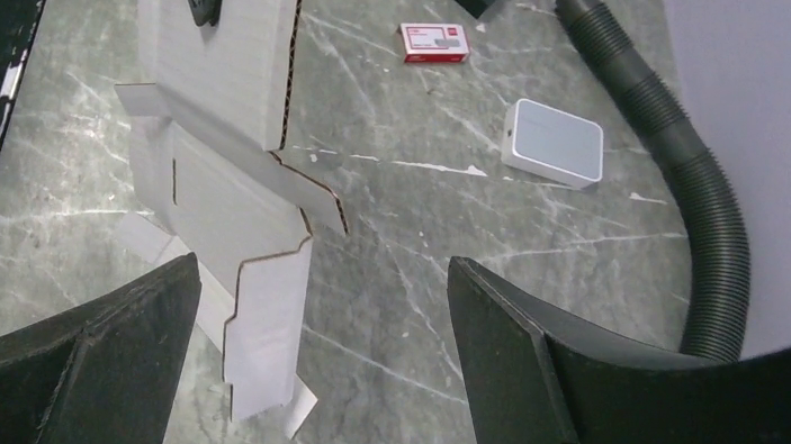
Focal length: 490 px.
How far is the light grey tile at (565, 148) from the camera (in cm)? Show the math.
True size ~ 11.3 cm
Edges: (504, 127), (604, 162)
Apparent size = sqrt((604 - 504)**2 + (162 - 127)**2) = 106 px
Depth = focal length * true size / apparent size = 490 * 11.3 / 106 = 52.2 cm
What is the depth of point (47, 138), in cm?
40.1
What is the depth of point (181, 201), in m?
0.29
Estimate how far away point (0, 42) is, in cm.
41.4
